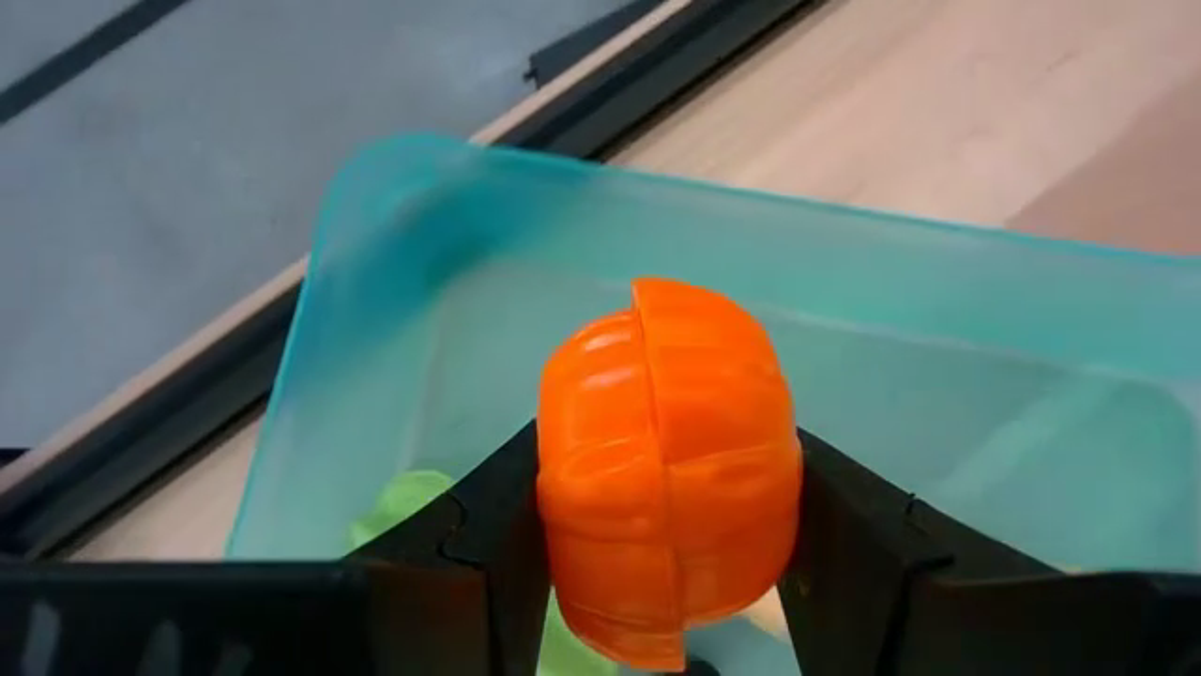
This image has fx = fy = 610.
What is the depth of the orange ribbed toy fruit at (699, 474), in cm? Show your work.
True span ≈ 3.4 cm
Opposite edges: (539, 474), (800, 474)
Span in the image = 800 - 539 = 261 px
Distance from the camera = focal length * true span / span in the image = 610 * 3.4 / 261 = 7.9 cm
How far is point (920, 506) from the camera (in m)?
0.073
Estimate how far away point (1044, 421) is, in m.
0.183
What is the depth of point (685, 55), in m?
0.199
